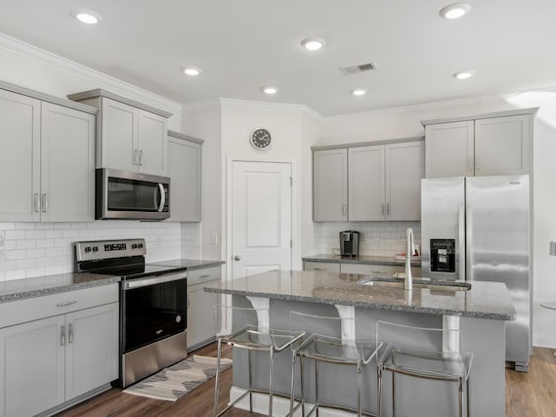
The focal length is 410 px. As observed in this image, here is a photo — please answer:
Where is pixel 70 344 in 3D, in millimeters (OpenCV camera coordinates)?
(-1472, 966, 2958)

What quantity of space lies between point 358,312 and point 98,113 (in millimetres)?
2640

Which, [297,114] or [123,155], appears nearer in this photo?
[123,155]

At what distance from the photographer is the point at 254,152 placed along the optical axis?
4857 millimetres

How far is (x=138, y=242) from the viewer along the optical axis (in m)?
4.21

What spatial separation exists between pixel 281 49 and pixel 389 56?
0.92 meters

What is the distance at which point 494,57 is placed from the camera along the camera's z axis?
3.44 meters

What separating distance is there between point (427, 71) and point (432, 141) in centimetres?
87

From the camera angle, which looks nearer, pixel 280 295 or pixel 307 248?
pixel 280 295

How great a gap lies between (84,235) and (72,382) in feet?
4.22

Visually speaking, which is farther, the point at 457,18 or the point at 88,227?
the point at 88,227

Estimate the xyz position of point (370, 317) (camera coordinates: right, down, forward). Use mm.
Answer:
(579, 682, 2542)

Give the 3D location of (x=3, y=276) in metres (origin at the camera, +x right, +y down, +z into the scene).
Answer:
(-2.05, 0.51, 3.13)

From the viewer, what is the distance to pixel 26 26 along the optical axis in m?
2.97

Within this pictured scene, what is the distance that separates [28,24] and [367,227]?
3985 mm

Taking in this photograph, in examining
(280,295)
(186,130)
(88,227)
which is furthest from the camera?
(186,130)

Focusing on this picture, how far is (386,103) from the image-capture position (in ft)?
15.8

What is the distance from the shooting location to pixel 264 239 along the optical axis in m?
4.85

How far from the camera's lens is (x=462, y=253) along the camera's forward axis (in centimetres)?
385

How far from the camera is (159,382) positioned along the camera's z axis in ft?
11.2

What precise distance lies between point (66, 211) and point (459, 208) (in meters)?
3.44

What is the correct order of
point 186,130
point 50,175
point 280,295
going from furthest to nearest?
point 186,130, point 50,175, point 280,295

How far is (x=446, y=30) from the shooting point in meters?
2.95
